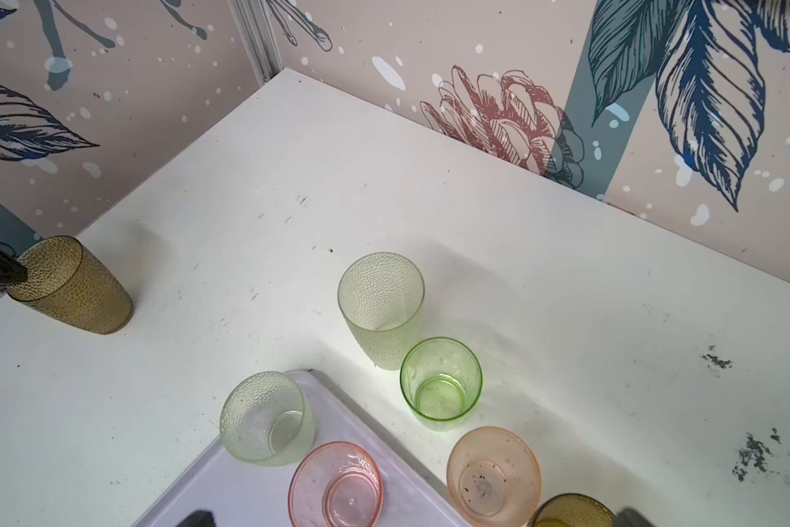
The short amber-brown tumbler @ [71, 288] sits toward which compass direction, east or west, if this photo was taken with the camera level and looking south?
east

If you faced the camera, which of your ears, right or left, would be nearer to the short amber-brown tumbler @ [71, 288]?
right

